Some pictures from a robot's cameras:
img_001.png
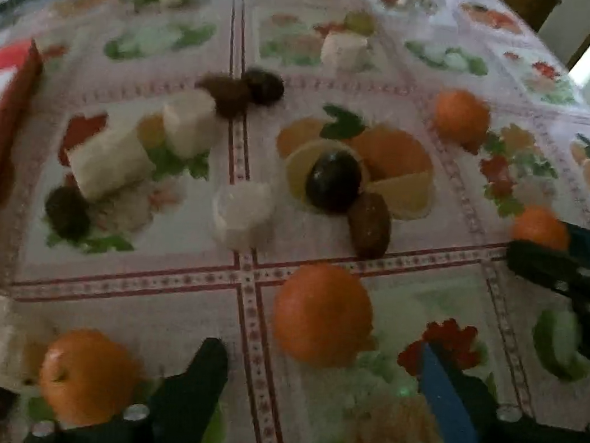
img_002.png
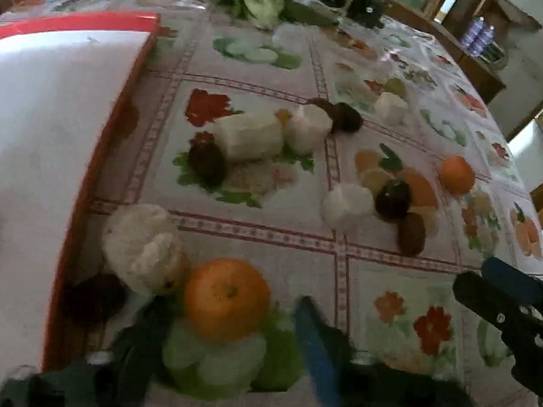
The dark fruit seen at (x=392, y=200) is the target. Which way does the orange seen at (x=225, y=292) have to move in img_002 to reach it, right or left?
right

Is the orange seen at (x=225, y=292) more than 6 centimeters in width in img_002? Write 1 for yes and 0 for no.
0

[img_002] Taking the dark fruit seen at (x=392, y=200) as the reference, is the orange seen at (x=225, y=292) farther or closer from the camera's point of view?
closer

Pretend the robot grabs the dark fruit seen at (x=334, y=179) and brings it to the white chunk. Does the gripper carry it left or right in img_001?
left

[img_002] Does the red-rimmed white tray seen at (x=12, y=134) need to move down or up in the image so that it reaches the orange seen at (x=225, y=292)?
down

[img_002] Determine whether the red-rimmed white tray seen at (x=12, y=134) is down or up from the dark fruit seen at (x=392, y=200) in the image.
up

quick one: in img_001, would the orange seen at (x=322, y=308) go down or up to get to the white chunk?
up

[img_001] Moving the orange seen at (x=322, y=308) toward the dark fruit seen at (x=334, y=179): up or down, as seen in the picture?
up

